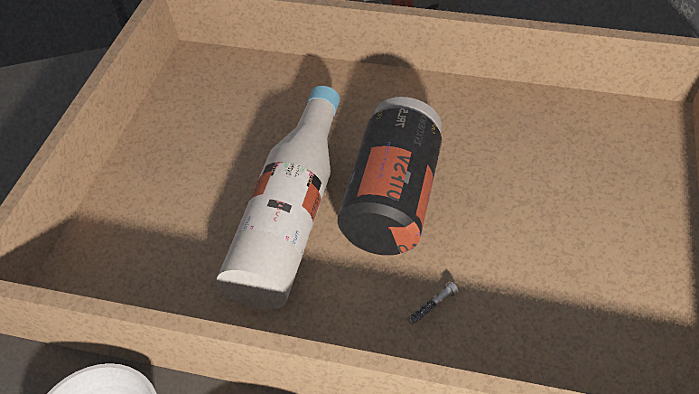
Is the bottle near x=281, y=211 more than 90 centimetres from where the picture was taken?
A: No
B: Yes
A
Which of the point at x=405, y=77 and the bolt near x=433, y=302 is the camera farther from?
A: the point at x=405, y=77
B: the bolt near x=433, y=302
A
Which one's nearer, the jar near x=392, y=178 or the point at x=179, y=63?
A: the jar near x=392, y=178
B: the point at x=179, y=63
A
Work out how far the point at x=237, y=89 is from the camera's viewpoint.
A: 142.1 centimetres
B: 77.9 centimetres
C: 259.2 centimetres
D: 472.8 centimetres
B
